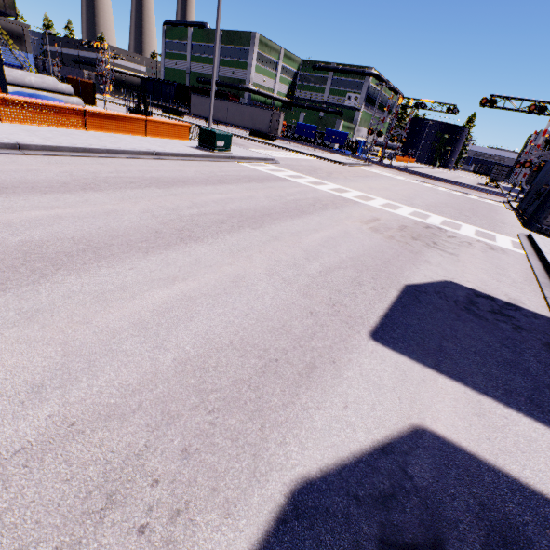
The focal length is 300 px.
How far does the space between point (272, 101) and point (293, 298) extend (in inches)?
2675

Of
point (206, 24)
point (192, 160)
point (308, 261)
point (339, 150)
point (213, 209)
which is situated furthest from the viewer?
point (206, 24)

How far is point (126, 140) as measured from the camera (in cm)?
1472

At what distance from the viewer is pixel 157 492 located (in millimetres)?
2099

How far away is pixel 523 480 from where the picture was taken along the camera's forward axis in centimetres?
271

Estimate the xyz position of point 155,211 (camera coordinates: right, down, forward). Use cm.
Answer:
(-290, -154, 736)

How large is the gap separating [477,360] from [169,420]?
4.28 meters

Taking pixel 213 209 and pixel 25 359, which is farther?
pixel 213 209

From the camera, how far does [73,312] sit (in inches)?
142

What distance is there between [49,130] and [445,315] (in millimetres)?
16367

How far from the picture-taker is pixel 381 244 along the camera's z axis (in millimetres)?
8616

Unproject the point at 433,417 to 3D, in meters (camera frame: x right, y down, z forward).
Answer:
(1.73, 1.56, 3.19)

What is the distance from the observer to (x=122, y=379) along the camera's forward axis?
2898mm

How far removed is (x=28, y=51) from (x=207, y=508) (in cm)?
10734

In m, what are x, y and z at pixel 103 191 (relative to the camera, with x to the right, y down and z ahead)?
(-4.51, -2.20, 7.99)

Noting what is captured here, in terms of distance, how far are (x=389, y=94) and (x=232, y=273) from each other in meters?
82.2

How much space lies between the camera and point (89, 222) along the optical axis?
6.02 meters

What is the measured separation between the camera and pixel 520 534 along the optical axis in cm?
228

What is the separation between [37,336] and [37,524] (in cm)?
192

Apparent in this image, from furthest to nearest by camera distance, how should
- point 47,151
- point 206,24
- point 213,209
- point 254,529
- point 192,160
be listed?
point 206,24 → point 192,160 → point 47,151 → point 213,209 → point 254,529

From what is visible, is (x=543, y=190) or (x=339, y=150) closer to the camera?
(x=543, y=190)

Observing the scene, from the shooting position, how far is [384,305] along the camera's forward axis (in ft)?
17.4

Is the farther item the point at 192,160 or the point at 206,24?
the point at 206,24
